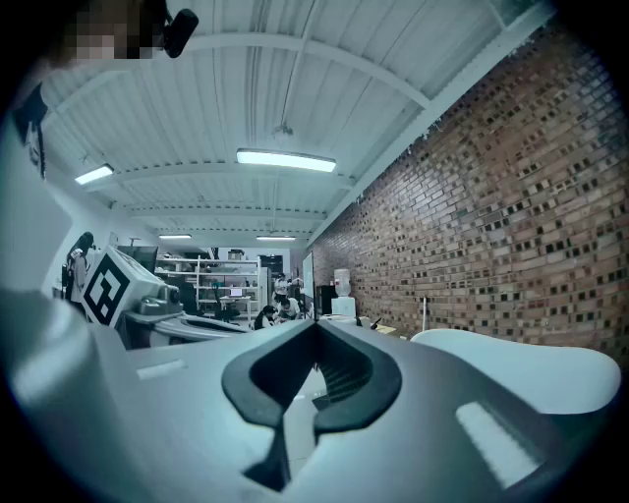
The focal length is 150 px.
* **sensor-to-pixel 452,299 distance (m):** 0.9
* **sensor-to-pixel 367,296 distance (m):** 2.1
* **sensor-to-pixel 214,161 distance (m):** 1.8
